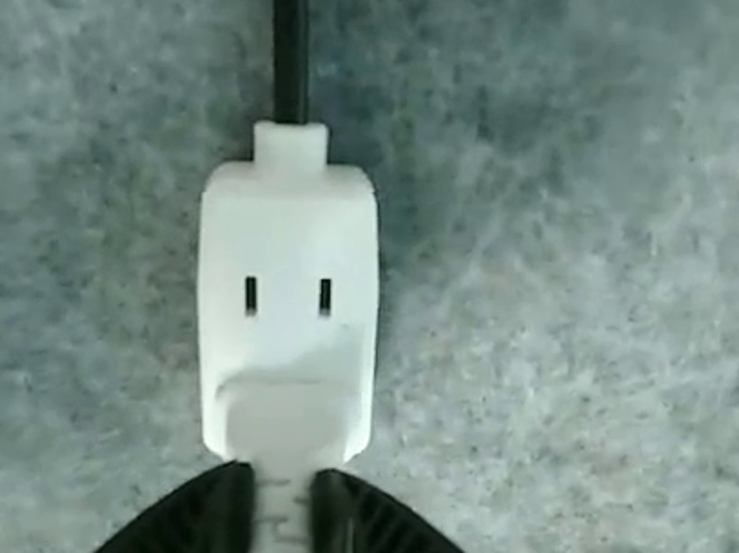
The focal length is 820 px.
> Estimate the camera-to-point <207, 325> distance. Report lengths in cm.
12.2 centimetres.
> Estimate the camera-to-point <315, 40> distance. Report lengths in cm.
11.9 centimetres.
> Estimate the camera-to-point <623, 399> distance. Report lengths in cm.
14.1 centimetres.
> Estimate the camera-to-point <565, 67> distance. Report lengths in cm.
12.1 centimetres.
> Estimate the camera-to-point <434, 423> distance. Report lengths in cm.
14.2 centimetres.
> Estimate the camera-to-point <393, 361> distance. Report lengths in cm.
13.7 centimetres.
